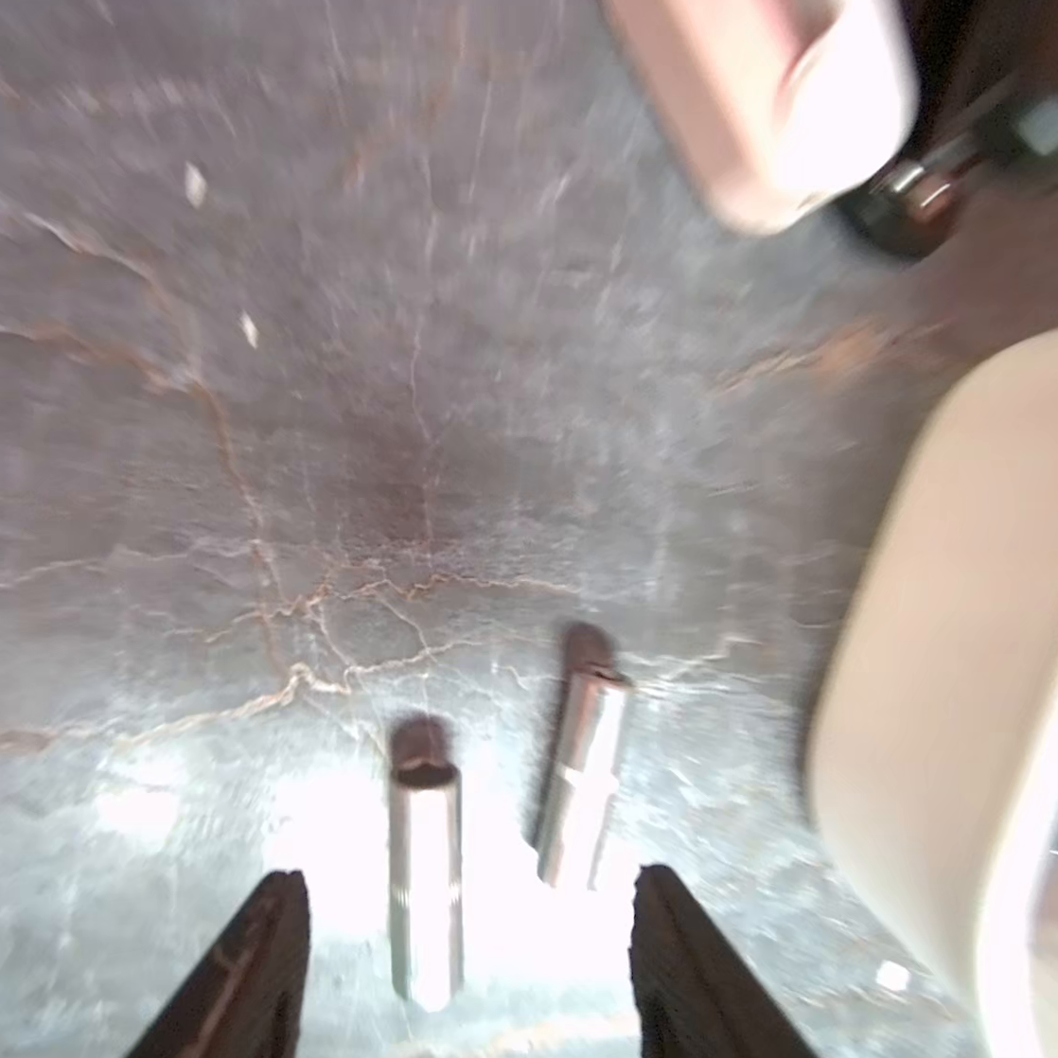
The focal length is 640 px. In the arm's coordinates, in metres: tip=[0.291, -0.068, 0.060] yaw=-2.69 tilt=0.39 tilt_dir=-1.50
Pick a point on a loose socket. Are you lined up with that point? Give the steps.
Loose socket: at (425, 861)
Spot straight below the gripper: (430, 736)
Gap right in the image ≈ -0.003 m
Gap up in the image ≈ -0.021 m
Image right, in the arm's axes = (cos(yaw), sin(yaw)) = (cos(-2.69), sin(-2.69)) = (-0.900, -0.436)
Image up, in the arm's axes = (-sin(yaw), cos(yaw)) = (0.436, -0.900)
Move = gap right · image right + gap up · image up = -0.003 · (-0.900, -0.436) + (-0.021) · (0.436, -0.900) = (-0.006, 0.020) m
New position = tip + move = (0.291, -0.068) + (-0.006, 0.020) = (0.285, -0.048) m
Length of the move = √((-0.006)² + 0.020²) = 0.021 m
Lined up (within 0.02 m)? 0.021 ≥ 0.02, so no
